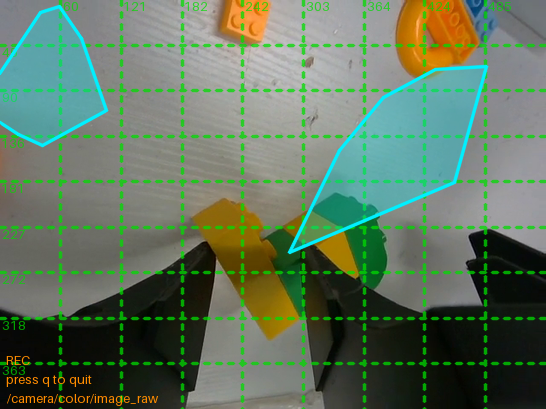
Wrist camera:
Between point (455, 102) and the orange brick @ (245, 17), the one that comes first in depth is the orange brick @ (245, 17).
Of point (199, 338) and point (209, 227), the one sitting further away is point (209, 227).
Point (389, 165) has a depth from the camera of 7.9 inches.
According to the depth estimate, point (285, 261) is 6.1 inches from the camera.
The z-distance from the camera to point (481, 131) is 9.0 inches.
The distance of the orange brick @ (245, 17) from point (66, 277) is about 5.2 inches.
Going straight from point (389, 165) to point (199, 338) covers 5.9 inches.
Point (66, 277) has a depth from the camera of 5.6 inches.
